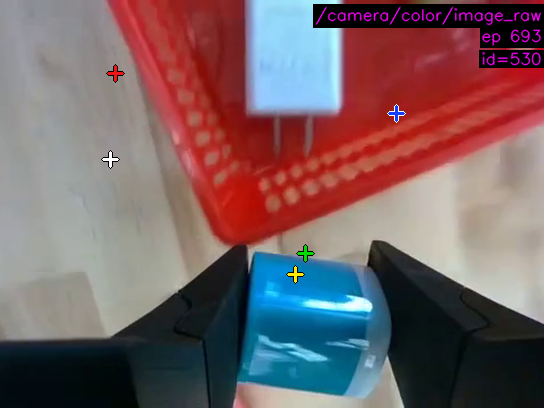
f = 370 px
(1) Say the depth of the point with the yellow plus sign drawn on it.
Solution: Around 8.8 centimetres.
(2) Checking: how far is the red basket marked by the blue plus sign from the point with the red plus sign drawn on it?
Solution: The distance is about 12.5 centimetres.
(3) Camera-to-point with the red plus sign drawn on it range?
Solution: 15.8 centimetres, roughly.
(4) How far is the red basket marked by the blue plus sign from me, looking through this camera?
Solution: I'd say 16.8 centimetres.
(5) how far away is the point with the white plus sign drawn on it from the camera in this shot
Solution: About 16.5 centimetres.
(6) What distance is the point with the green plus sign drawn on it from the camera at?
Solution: Roughly 17.7 centimetres from the viewpoint.
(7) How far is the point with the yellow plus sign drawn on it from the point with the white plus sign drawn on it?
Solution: It's about 11.5 centimetres.
